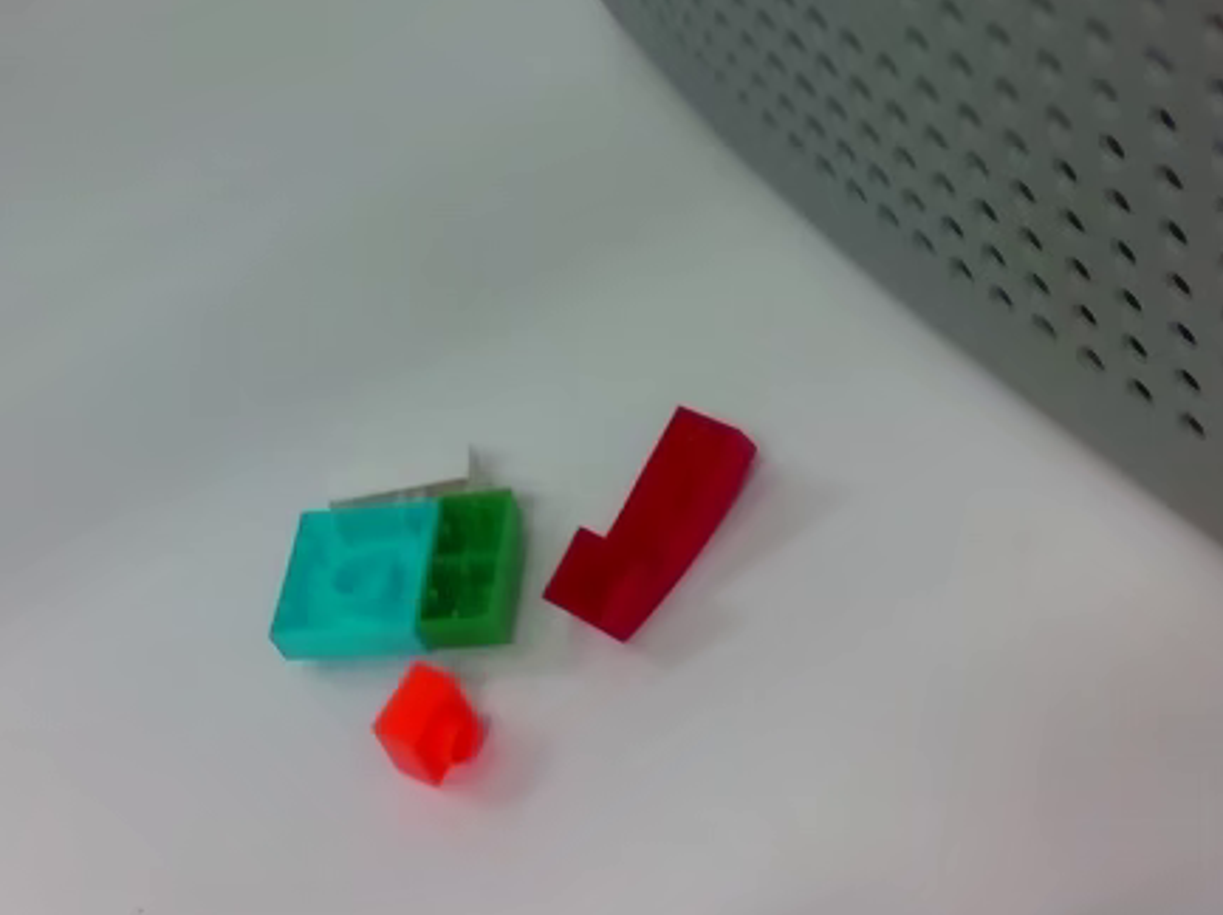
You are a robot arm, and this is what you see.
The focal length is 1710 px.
Operator: What would the blocks measure tip to tip?
1) 5.0cm 2) 7.7cm
Robot: 1)
Operator: Would one of the blocks make it through a 2cm-wide passage?
1) No 2) Yes
Robot: 1)
